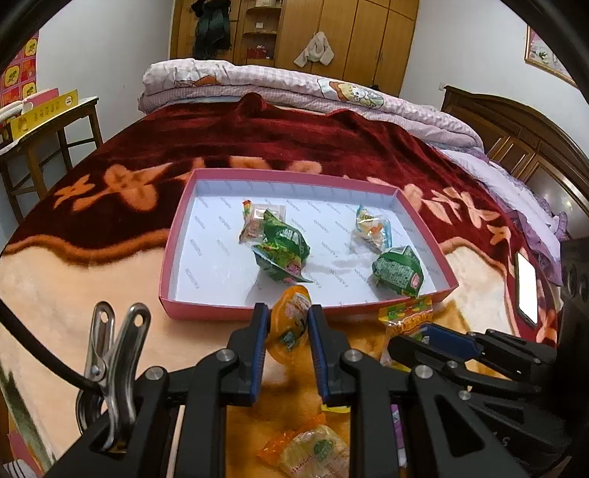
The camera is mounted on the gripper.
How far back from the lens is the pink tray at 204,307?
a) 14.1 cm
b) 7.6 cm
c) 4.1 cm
a
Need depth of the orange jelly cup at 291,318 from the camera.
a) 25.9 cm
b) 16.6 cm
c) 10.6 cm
c
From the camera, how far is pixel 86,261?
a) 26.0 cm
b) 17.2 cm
b
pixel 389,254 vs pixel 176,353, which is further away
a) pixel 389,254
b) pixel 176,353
a
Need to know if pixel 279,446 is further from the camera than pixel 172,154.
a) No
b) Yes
a
